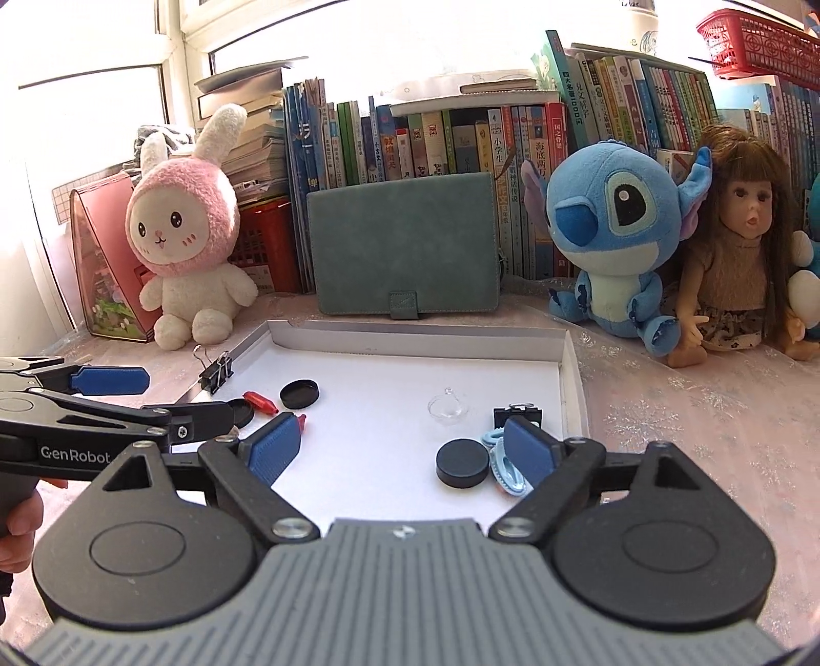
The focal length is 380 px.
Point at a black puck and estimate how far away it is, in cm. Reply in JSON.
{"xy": [462, 463], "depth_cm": 22.2}
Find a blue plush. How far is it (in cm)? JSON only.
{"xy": [615, 230], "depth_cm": 27.5}
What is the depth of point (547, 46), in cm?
34.7
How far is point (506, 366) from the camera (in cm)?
31.9
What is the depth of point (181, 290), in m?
0.424
